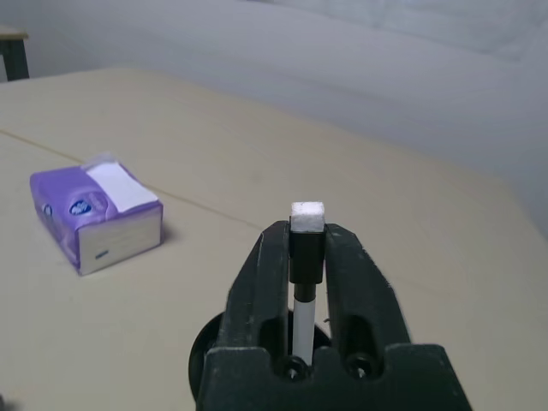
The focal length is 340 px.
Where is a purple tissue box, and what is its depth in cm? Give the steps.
Location: (98, 211)
Edge pixels: (48, 229), (146, 190)
Size in the image = sqrt((146 - 48)^2 + (229 - 190)^2) = 105 px
True size: about 10.9 cm
Distance = focal length * true size / size in the image = 340 * 10.9 / 105 = 35.3 cm
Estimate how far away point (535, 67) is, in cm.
100.2
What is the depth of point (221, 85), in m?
1.339
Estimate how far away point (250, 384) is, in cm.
6.0
